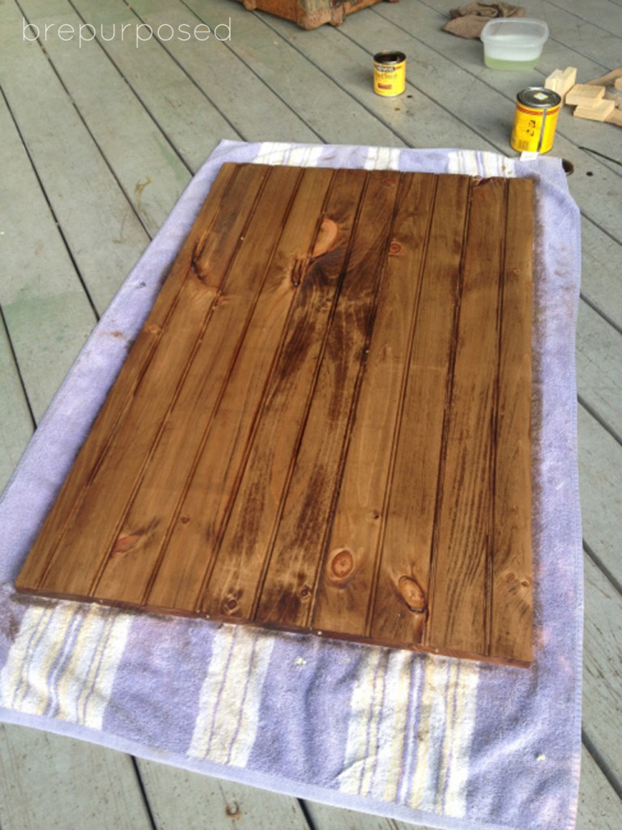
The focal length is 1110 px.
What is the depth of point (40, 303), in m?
1.900
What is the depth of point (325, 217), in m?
1.899
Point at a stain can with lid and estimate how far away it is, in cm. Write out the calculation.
Pixel: (534, 119)
Edge pixels: (528, 151), (543, 87)
Size in pixels = sqrt((543 - 528)^2 + (151 - 87)^2) = 66 px
Actual size ≈ 12.2 cm
Distance from the camera = focal length * actual size / size in pixels = 1110 * 12.2 / 66 = 205.2 cm
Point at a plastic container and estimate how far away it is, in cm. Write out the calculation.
Pixel: (513, 42)
Edge pixels: (483, 49), (547, 35)
Size in pixels = sqrt((547 - 483)^2 + (49 - 35)^2) = 66 px
Actual size ≈ 13.5 cm
Distance from the camera = focal length * actual size / size in pixels = 1110 * 13.5 / 66 = 227.0 cm
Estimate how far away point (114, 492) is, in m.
1.567
